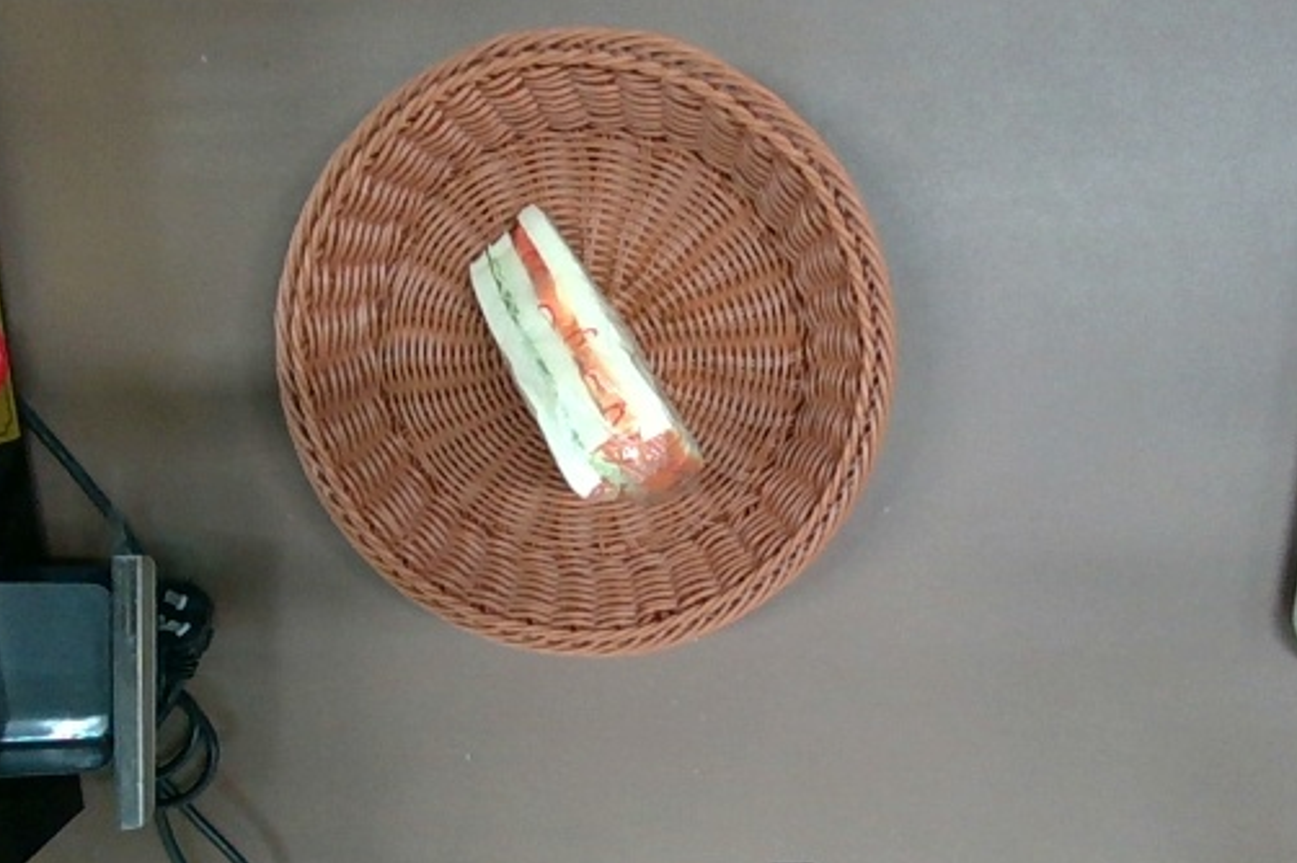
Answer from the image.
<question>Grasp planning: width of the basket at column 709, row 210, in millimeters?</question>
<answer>about 290 mm</answer>
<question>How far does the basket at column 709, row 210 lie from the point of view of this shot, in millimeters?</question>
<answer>about 489 mm</answer>
